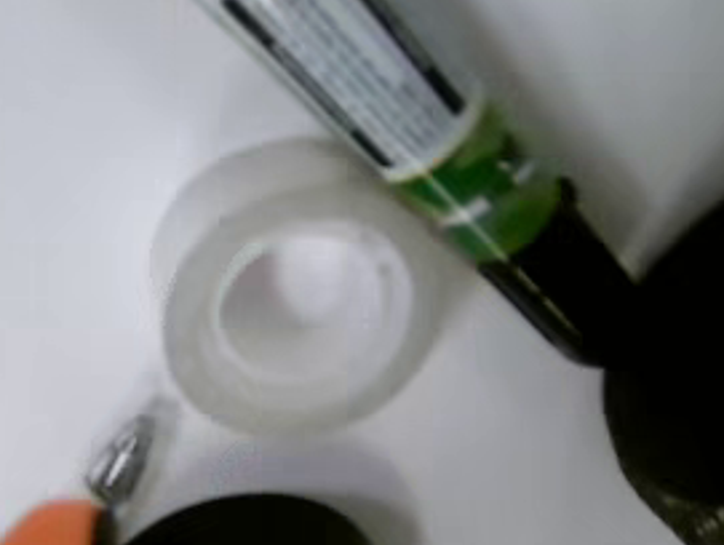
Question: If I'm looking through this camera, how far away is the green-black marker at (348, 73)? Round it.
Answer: 12 centimeters

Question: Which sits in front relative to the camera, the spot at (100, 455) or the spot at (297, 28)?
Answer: The spot at (297, 28)

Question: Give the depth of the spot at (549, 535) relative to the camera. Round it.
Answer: 21 centimeters

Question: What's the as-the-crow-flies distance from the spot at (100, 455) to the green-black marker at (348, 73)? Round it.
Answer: 8 centimeters

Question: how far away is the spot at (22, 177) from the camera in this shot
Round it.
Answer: 13 centimeters

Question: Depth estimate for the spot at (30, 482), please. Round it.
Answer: 16 centimeters

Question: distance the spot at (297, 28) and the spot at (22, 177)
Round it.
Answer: 5 centimeters

